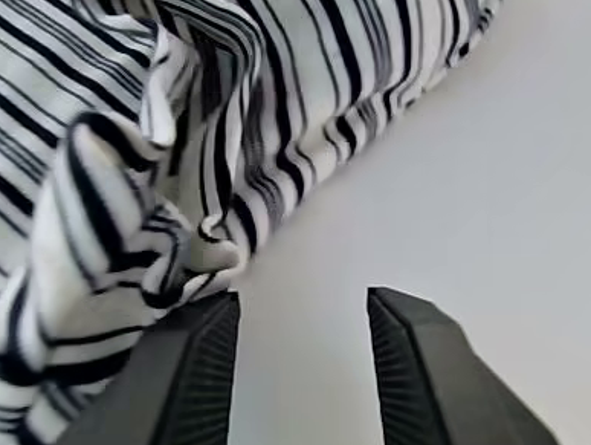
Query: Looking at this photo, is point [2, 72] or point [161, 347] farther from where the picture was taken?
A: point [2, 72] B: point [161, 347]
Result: A
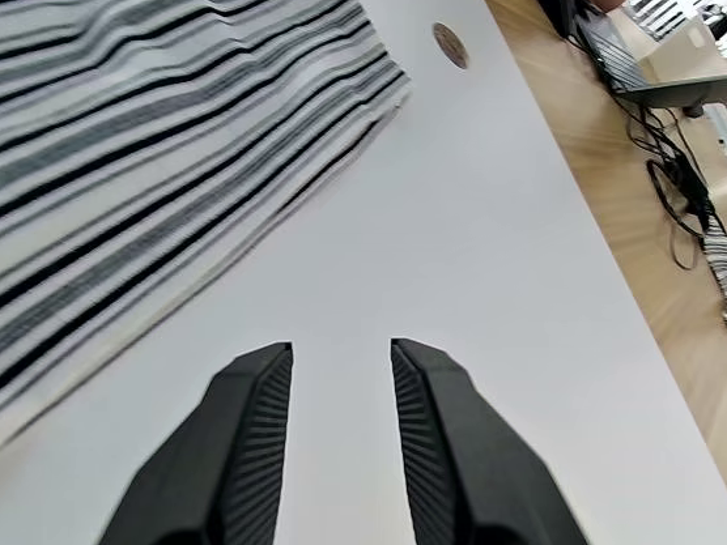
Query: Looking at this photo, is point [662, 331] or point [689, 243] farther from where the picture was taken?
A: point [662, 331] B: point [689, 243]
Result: B
